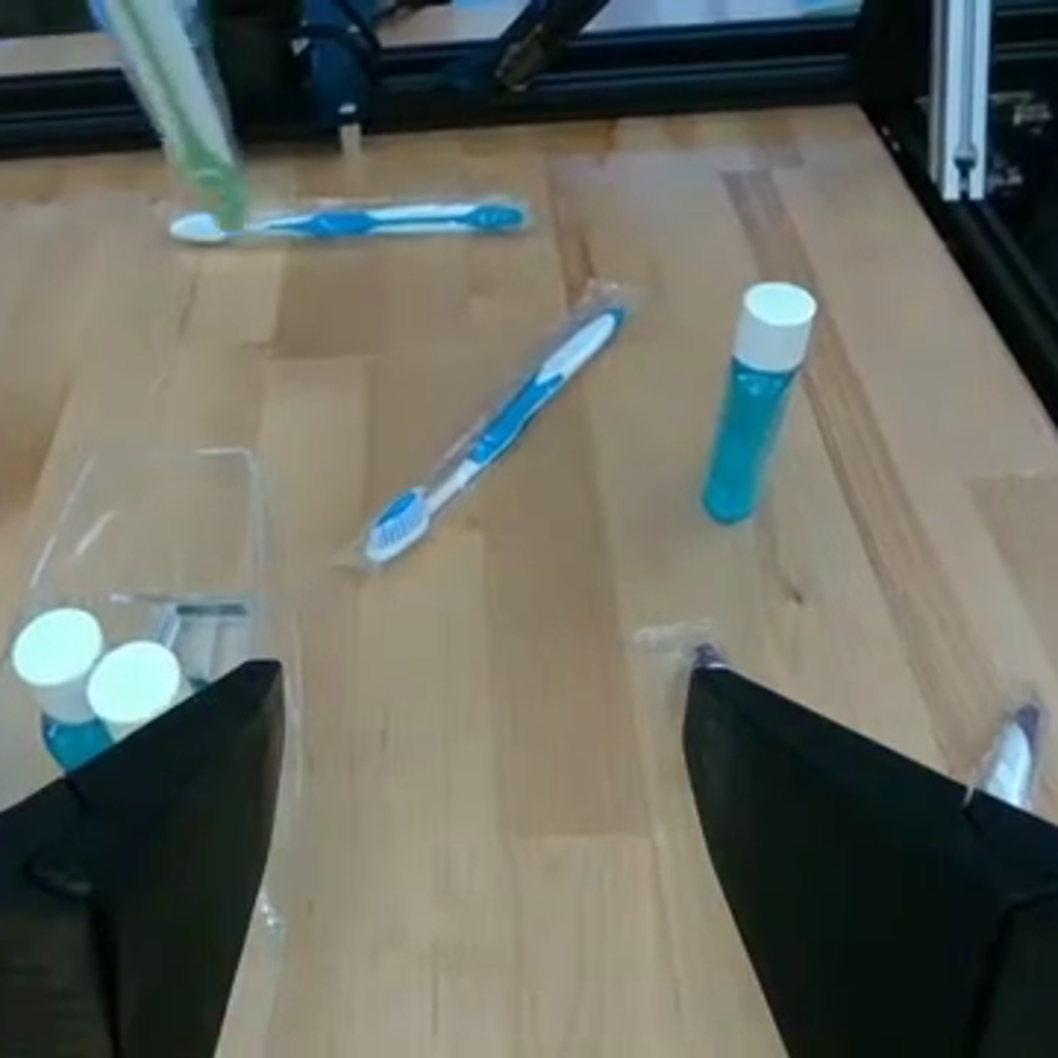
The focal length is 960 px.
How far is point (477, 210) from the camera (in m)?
0.50
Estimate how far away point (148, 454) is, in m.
0.41
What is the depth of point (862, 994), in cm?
7.3
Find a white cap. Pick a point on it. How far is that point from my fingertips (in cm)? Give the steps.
Where the fingertips would meet: pixel (482, 705), depth: about 11.0 cm
White cap: pixel (780, 307), depth: about 30.5 cm
Forward = object depth - fingertip depth = 30.5 - 11.0 = 19.5 cm
Right of the fingertips: about 11.4 cm
Down from the fingertips: about -9.4 cm
Total distance = sqrt(forward^2 + right^2 + down^2) = sqrt(19.5^2 + 11.4^2 + (-9.4)^2) = 24.5 cm
